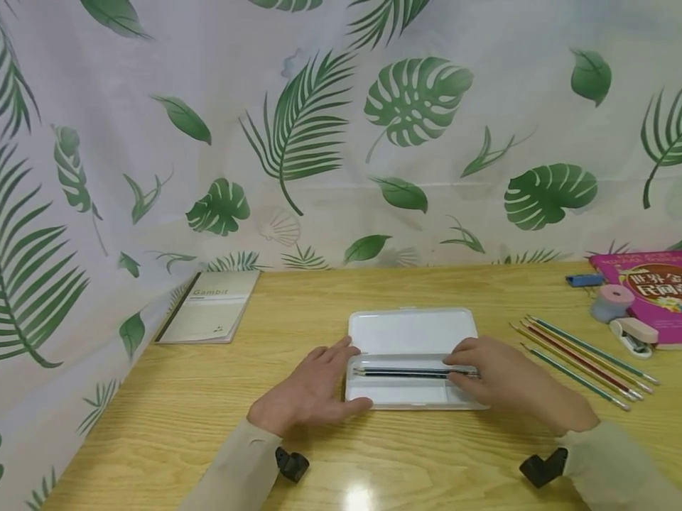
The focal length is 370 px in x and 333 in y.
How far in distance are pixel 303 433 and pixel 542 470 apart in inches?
11.26

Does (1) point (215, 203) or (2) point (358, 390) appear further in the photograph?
(1) point (215, 203)

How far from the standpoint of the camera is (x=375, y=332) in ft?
1.937

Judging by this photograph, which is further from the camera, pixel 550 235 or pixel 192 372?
pixel 550 235

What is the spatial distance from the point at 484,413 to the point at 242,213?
20.78 inches

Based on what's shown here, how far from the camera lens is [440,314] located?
59.5 centimetres

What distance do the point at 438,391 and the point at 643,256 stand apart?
1.618ft

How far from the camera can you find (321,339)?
2.060ft

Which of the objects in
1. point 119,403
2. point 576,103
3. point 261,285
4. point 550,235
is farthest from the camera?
point 261,285

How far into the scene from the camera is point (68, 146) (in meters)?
0.494

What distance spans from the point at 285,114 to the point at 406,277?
0.401 m

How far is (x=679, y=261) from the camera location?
2.128ft

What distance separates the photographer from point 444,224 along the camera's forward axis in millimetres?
674

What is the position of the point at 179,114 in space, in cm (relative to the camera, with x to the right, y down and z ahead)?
(-22.7, -22.1, 51.9)

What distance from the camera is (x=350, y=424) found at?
1.625ft

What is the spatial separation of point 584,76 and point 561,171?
0.501 feet

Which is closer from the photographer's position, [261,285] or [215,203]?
[215,203]

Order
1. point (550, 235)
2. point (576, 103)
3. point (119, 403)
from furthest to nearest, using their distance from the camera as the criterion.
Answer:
point (550, 235)
point (119, 403)
point (576, 103)

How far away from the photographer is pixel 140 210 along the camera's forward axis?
1.942 feet

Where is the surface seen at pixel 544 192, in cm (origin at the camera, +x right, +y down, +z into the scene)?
(33.6, -11.6, 60.5)

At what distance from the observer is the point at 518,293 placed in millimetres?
658

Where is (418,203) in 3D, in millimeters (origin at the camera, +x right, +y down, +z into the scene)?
(136, -101, 642)

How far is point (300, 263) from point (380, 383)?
0.336 metres
